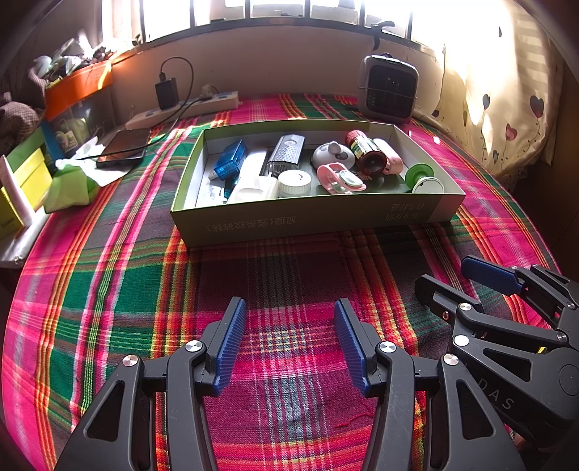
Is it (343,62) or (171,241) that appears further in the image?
(343,62)

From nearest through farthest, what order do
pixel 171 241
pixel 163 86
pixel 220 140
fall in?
pixel 171 241 < pixel 220 140 < pixel 163 86

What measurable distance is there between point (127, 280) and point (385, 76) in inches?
18.79

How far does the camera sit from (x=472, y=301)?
0.288 ft

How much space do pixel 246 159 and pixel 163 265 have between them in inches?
5.26

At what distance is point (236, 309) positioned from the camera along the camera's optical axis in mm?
104

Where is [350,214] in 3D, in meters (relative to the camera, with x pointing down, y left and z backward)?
(-0.022, -0.044, -0.152)

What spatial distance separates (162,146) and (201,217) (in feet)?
0.785

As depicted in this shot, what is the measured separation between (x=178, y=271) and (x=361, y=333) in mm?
123

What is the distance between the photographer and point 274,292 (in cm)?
13.5

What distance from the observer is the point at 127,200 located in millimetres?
196

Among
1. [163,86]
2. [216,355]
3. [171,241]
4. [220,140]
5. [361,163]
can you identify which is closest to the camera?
[216,355]

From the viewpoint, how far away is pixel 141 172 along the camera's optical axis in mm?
230

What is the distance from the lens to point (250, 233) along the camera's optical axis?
15.1cm

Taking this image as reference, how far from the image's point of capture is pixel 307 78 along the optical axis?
1.458 ft

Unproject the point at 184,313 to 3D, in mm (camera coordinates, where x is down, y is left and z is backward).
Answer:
(42, 65, -123)

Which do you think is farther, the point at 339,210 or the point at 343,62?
the point at 343,62

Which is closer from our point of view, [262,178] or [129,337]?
[129,337]

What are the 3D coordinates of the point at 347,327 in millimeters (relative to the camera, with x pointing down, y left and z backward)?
(35, -26, -90)

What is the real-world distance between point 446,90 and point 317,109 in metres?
0.412

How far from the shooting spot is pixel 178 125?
13.35 inches

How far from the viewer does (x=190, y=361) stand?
0.067m

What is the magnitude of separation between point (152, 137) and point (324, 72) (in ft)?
1.411
